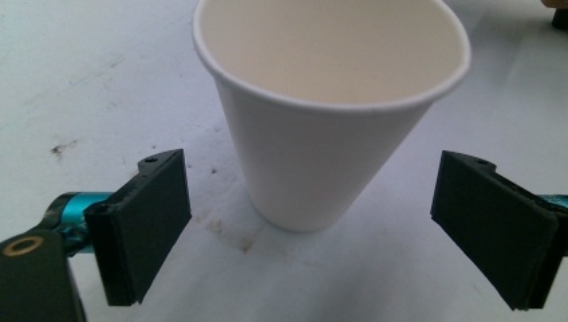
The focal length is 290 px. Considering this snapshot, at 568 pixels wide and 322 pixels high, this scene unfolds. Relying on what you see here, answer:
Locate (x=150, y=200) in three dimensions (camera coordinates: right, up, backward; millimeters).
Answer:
(-35, -10, -75)

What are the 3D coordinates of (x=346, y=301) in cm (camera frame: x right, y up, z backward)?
(2.6, -5.9, -12.3)

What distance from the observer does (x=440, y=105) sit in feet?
0.644

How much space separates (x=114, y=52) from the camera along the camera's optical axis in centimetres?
21.2

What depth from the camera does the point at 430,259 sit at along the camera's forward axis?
0.442 ft

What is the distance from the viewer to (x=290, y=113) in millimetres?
63

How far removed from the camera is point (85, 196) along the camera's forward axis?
7.4 centimetres

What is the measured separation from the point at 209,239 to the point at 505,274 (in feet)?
0.362

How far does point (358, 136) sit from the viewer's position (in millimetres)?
68

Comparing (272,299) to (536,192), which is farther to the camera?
(536,192)

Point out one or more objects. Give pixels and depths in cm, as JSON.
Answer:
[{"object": "cup", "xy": [328, 114], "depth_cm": 6.0}]

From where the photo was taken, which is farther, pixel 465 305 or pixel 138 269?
pixel 465 305

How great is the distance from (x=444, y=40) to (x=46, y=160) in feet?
0.631

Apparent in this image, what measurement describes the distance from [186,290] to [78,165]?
93 mm

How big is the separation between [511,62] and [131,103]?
11.16 inches

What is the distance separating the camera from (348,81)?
11.7 centimetres

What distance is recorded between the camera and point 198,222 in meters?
0.140
